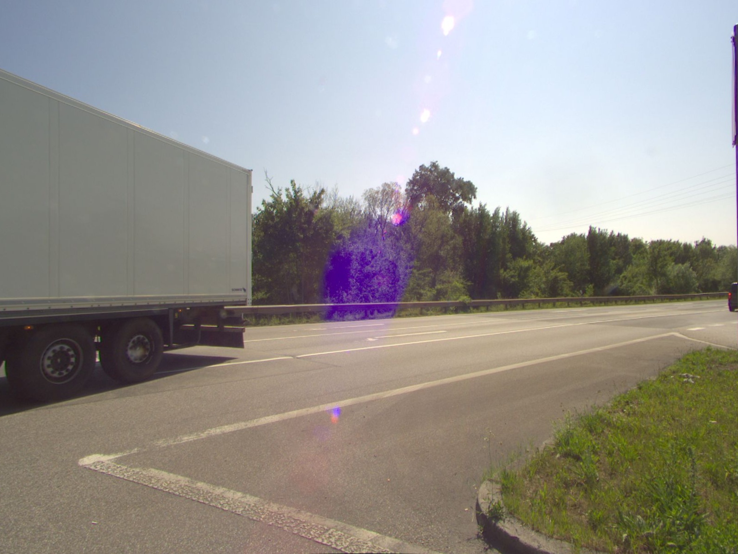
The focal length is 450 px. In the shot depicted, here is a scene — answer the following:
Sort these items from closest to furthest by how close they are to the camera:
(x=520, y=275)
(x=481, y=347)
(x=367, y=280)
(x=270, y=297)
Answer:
(x=481, y=347) < (x=270, y=297) < (x=367, y=280) < (x=520, y=275)

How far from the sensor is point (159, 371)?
7902 mm

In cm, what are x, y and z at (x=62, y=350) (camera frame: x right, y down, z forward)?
(-421, 97, 614)

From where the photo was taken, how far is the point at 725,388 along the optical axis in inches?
246

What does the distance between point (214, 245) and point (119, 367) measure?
2.87 meters

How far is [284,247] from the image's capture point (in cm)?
2396

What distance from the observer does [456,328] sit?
17.6m

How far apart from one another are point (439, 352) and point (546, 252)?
6577cm

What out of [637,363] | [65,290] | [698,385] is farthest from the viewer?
[637,363]

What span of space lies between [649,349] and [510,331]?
5.12m

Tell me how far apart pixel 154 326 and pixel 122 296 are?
0.81 metres

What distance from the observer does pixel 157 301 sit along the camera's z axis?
7.59 meters

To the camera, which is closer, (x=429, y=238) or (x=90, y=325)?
(x=90, y=325)

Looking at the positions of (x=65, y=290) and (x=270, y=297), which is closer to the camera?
(x=65, y=290)

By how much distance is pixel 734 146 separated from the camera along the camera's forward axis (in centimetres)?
329

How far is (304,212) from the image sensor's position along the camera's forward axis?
2391 centimetres

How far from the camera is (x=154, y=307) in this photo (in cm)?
752

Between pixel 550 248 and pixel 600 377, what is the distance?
67.7 metres

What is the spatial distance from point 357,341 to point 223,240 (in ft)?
17.1

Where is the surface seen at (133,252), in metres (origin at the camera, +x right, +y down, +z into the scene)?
(-3.73, -0.38, 7.16)

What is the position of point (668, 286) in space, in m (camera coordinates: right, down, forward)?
(35.11, 1.13, 53.44)

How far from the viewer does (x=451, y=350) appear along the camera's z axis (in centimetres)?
1116

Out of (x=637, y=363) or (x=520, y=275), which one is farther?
(x=520, y=275)
